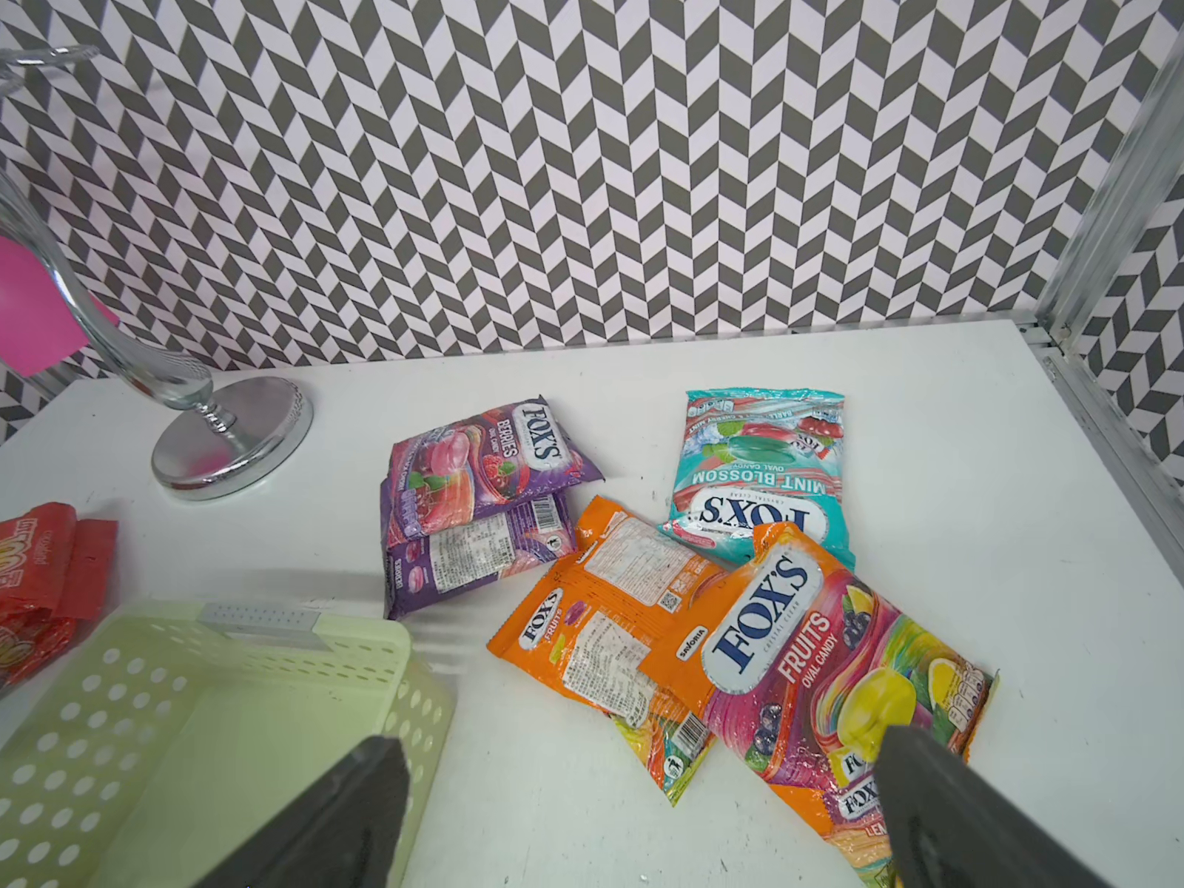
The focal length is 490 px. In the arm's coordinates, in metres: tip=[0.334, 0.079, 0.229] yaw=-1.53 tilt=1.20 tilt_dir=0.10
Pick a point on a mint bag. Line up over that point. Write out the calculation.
Mint bag: at (758, 462)
Where the gripper would land: (665, 873)
Error right in the image: about 0.091 m
Error up in the image: about 0.236 m
Image right, in the arm's axes = (cos(yaw), sin(yaw)) = (cos(-1.53), sin(-1.53)) = (0.041, -0.999)
Image up, in the arm's axes = (-sin(yaw), cos(yaw)) = (0.999, 0.041)
Move = error right * image right + error up * image up = 0.091 * (0.041, -0.999) + 0.236 * (0.999, 0.041) = (0.239, -0.081) m
Goal = tip + move = (0.334, 0.079) + (0.239, -0.081) = (0.573, -0.002) m
Length of the move = sqrt(0.239^2 + (-0.081)^2) = 0.252 m
Already lined up (within 0.02 m)? 0.252 >= 0.02, so no
